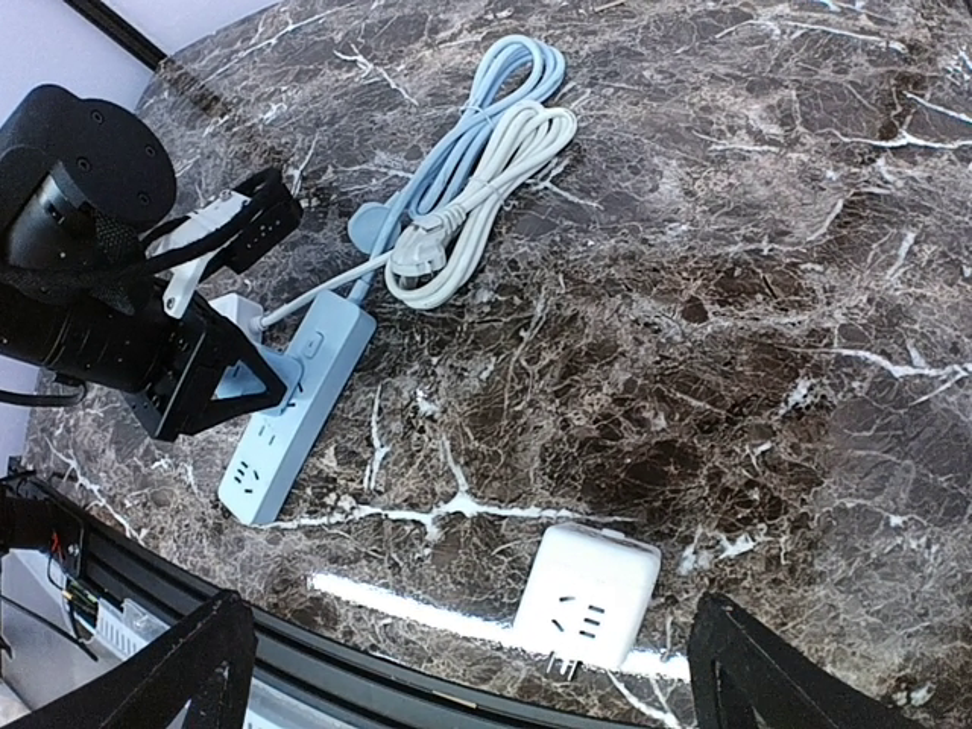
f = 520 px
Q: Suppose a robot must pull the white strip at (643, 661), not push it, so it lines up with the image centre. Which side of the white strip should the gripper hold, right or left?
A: Left.
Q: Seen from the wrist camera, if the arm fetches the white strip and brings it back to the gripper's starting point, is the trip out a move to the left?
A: No.
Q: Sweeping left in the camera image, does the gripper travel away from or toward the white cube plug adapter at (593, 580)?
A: Away from.
